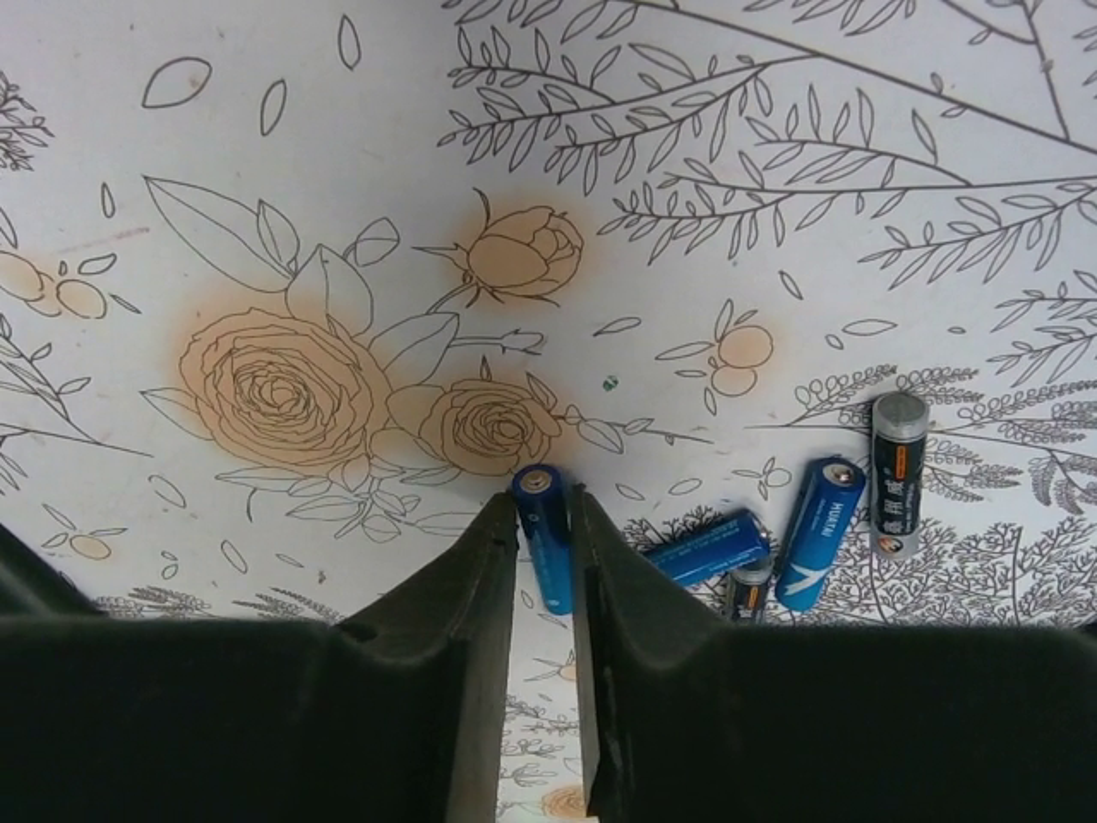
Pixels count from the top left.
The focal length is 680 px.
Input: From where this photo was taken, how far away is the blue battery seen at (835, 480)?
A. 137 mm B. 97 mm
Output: A
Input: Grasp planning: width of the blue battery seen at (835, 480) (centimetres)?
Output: 1.0 cm.
